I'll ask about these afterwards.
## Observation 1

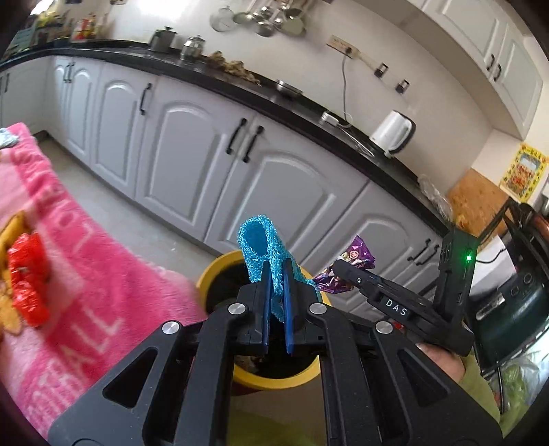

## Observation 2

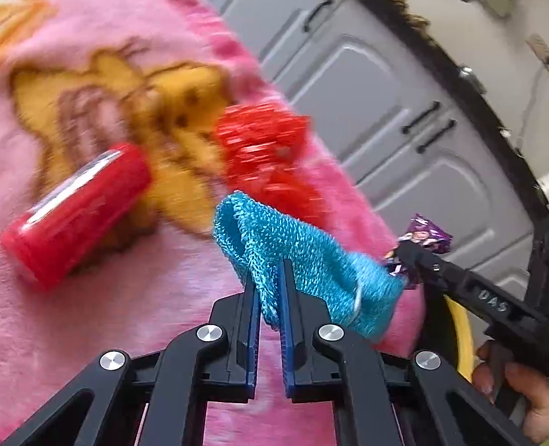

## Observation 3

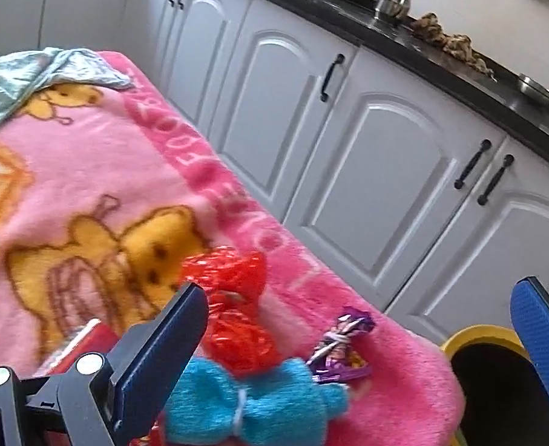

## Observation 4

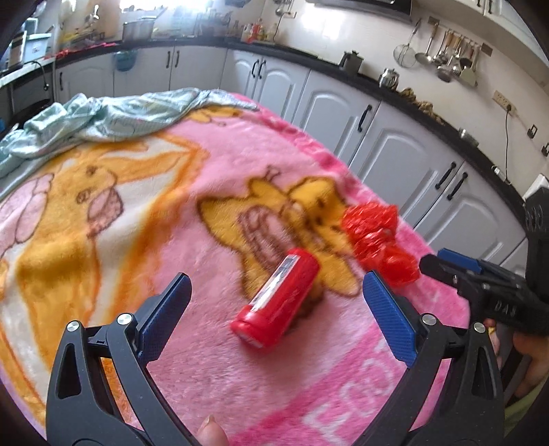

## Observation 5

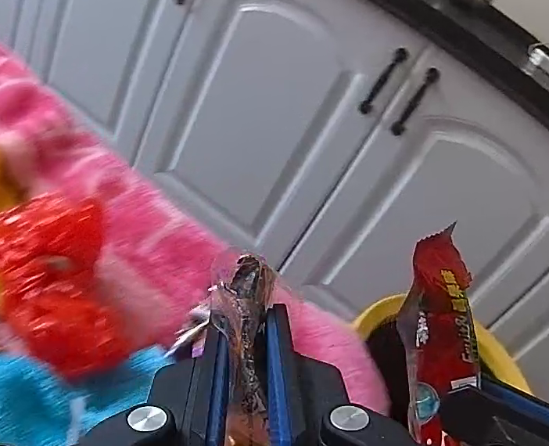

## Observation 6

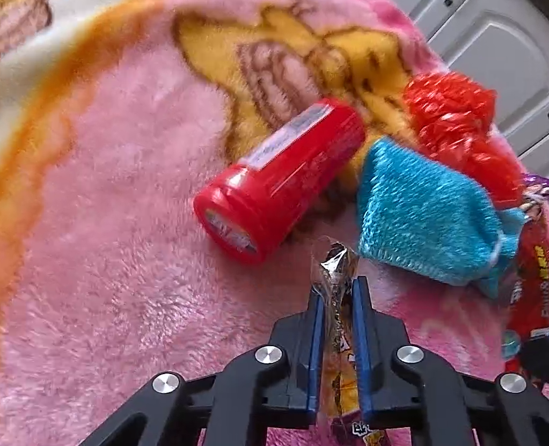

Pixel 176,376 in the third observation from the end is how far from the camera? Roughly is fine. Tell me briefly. Estimated at 10 centimetres.
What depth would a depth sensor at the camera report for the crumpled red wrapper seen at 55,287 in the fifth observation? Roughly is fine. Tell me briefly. That's 23 centimetres.
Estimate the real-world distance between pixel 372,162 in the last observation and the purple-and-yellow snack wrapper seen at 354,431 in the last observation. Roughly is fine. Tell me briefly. Somewhere around 11 centimetres.
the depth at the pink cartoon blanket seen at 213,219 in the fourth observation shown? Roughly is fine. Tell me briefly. Its depth is about 21 centimetres.
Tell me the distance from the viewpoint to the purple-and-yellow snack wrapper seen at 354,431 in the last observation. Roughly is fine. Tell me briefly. Roughly 9 centimetres from the viewpoint.
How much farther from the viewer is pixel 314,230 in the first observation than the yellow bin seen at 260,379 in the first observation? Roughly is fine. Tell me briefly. 51 centimetres more distance.
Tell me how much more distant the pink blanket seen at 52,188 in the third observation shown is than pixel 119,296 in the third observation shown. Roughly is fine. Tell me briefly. 6 centimetres behind.
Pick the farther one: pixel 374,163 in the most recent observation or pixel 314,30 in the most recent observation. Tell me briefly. Pixel 314,30 in the most recent observation.
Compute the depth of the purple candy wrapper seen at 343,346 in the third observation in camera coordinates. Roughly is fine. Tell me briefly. 30 centimetres from the camera.
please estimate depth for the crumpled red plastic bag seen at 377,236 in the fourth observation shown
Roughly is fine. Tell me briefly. About 21 centimetres.
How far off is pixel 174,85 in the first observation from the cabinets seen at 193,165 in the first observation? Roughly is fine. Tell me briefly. Just about 30 centimetres.
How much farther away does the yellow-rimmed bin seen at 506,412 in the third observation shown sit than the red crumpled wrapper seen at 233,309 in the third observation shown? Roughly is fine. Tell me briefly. It's 19 centimetres deeper.
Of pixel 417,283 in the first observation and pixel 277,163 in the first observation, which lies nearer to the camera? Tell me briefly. Pixel 277,163 in the first observation is the nearer one.
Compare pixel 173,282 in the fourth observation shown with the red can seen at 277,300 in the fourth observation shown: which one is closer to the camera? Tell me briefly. Pixel 173,282 in the fourth observation shown is nearer the lens.
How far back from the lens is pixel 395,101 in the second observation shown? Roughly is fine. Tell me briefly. The depth is 71 centimetres.
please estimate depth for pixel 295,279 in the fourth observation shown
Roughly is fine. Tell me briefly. About 16 centimetres from the camera.
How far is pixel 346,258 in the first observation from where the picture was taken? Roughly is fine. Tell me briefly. Pixel 346,258 in the first observation sits about 24 centimetres away.
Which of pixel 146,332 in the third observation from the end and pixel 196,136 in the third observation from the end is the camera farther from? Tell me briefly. Pixel 196,136 in the third observation from the end is the farther one.
